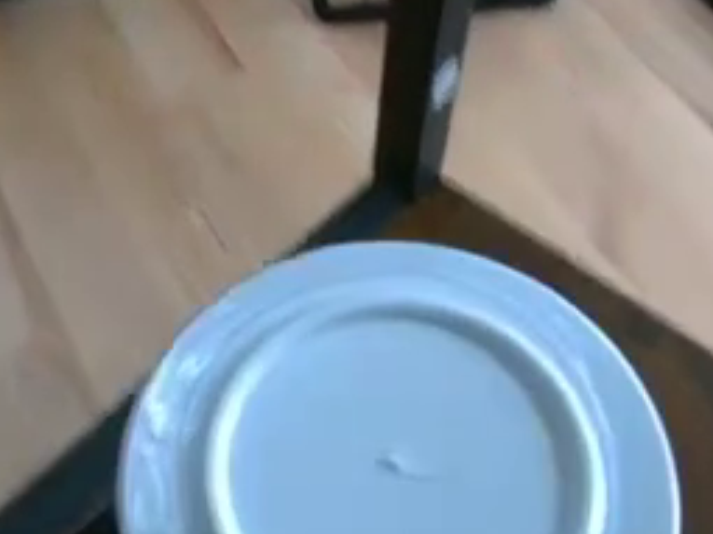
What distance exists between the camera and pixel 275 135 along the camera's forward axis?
0.433 m

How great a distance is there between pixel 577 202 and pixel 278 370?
35.7 cm

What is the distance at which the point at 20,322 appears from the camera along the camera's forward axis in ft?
1.196

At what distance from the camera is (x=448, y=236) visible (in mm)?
256

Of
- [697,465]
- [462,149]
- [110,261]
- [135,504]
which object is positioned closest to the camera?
[135,504]

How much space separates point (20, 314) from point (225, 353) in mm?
315

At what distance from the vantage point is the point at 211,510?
71 mm

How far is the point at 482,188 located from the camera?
0.420 meters

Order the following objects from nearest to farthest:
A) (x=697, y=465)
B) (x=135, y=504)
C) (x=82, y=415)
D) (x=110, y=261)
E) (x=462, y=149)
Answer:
(x=135, y=504), (x=697, y=465), (x=82, y=415), (x=110, y=261), (x=462, y=149)

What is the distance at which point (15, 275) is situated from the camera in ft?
1.242

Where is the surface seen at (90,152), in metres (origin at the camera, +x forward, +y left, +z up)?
(0.420, 0.124, 0.053)

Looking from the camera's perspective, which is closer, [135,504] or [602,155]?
[135,504]

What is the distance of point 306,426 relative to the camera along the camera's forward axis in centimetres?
7.6

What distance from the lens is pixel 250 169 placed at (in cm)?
41.9

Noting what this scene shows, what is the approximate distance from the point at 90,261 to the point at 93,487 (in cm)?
19.5

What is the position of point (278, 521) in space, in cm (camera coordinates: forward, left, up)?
(7.1, 0.6, -2.1)

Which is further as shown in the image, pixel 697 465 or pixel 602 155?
pixel 602 155

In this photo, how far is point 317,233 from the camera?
10.08 inches

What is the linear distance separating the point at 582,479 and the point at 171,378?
36 millimetres

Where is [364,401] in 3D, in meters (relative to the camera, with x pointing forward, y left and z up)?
(0.078, -0.001, -0.012)

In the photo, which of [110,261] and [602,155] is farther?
[602,155]

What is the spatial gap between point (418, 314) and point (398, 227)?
17.6cm
